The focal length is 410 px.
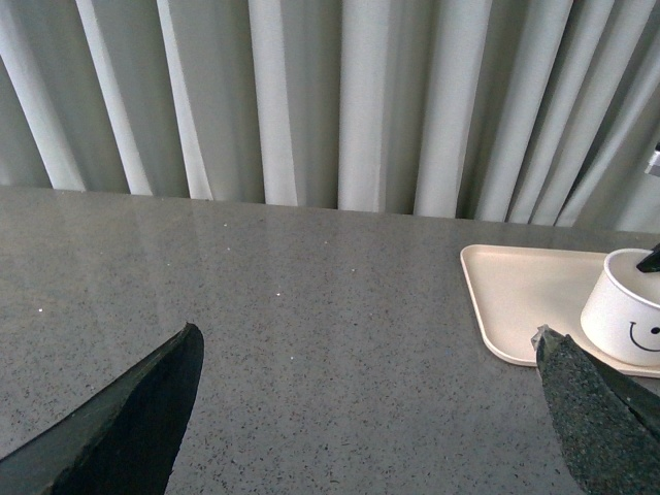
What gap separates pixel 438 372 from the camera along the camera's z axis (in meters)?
0.401

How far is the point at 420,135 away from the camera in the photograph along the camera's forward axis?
25.73 inches

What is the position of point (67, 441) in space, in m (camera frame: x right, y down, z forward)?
(-0.040, 0.029, 0.063)

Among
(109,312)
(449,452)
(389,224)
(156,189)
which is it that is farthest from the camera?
(156,189)

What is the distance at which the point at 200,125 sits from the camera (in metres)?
0.636

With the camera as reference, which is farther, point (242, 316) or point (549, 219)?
point (549, 219)

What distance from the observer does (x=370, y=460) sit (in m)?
0.324

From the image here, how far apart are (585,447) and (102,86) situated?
73.4 centimetres

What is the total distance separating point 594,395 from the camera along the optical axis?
0.260 feet

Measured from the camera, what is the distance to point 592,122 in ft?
1.861

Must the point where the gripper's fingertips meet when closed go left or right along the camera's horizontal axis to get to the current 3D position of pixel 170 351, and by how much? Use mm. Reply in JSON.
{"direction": "left", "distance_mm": 42}

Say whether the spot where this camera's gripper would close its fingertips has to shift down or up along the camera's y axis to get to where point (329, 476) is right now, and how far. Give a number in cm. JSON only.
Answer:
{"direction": "down", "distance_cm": 14.9}

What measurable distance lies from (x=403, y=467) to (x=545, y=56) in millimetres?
522

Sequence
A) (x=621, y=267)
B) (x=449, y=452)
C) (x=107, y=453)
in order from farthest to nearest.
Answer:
(x=621, y=267)
(x=449, y=452)
(x=107, y=453)

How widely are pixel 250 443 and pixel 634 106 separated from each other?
638 millimetres

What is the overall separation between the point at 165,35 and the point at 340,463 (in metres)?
0.569

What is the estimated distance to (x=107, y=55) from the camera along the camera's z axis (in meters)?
0.591

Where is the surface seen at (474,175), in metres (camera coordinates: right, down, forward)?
(0.243, -0.130, 0.684)

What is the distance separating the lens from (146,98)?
2.154 feet

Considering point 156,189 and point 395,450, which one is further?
point 156,189

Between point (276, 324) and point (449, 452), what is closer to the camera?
point (449, 452)

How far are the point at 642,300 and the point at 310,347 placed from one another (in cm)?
31.4

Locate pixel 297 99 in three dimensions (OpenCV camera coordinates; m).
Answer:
(-0.047, -0.229, 0.610)

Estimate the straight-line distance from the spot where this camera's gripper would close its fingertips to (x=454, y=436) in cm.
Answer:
29.1

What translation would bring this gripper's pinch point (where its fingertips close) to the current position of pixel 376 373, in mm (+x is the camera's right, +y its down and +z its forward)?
(37, 95, 296)

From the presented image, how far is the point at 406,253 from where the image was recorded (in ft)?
1.944

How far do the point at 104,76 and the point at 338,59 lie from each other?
1.155 ft
